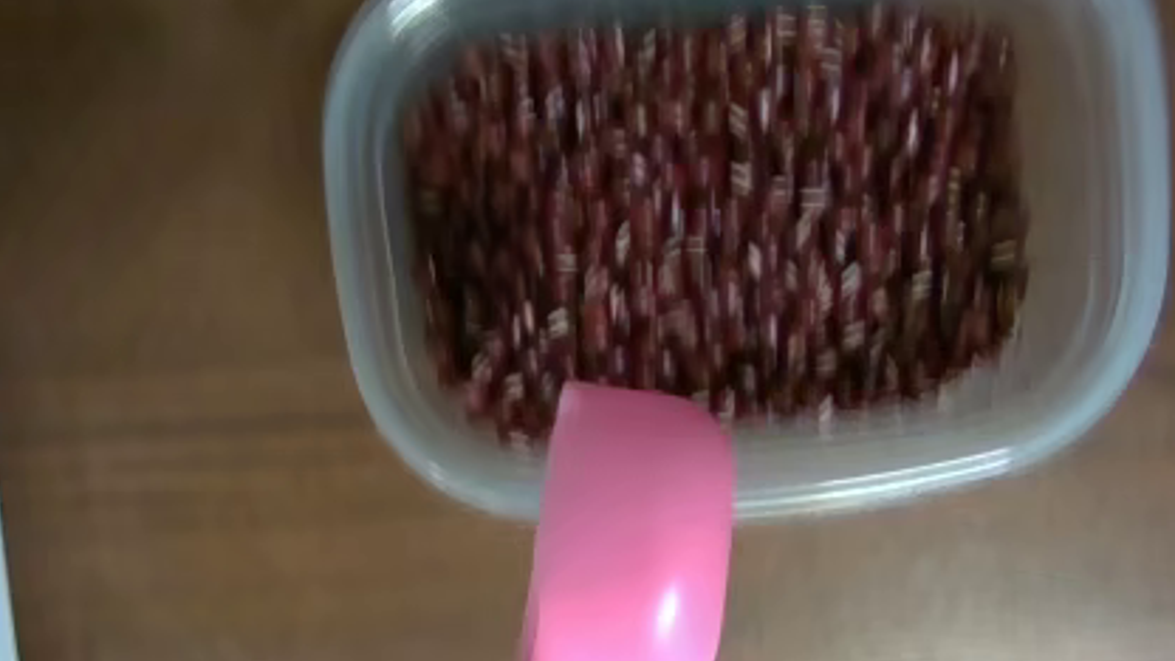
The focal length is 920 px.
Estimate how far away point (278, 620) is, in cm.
27.4
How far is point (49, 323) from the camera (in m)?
0.271
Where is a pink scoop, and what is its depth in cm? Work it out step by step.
Position in the image: (636, 504)
Opposite edges: (535, 553), (723, 574)
Span in pixels = sqrt((723 - 535)^2 + (574 - 553)^2) = 189 px
Real span: about 2.2 cm
Distance = focal length * real span / span in pixels = 920 * 2.2 / 189 = 10.7 cm
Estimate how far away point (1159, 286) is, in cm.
17.3
